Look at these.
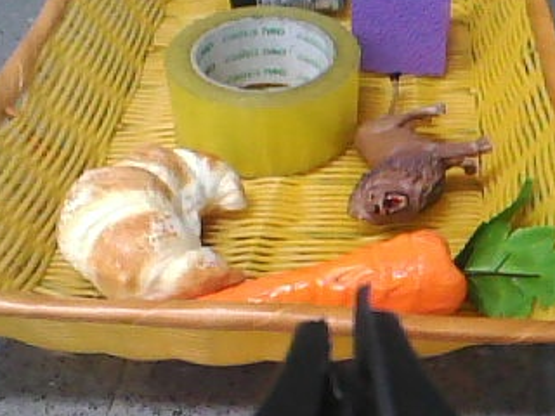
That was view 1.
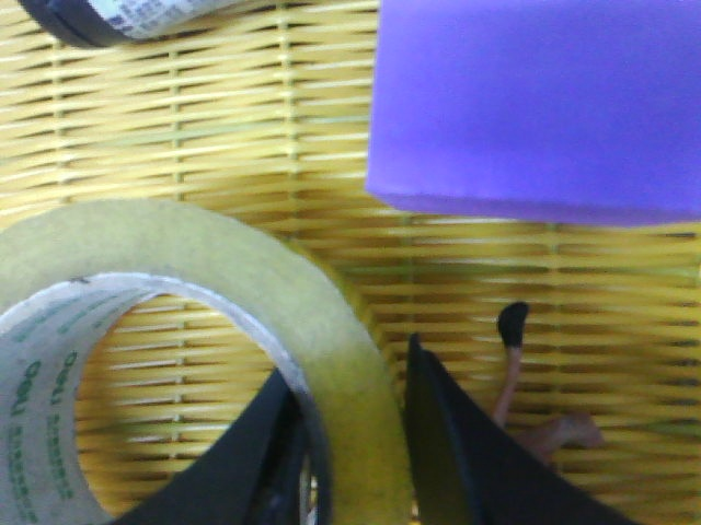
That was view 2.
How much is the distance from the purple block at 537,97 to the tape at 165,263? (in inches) ~2.8 in
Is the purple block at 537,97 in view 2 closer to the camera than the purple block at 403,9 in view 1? yes
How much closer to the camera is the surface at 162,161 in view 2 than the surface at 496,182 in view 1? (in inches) 10.9 in
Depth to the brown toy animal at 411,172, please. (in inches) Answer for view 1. ~16.4 in
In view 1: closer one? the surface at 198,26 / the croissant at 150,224 the croissant at 150,224
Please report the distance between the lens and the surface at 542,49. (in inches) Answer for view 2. ~3.4 in
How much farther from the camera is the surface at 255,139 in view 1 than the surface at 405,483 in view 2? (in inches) 13.9 in
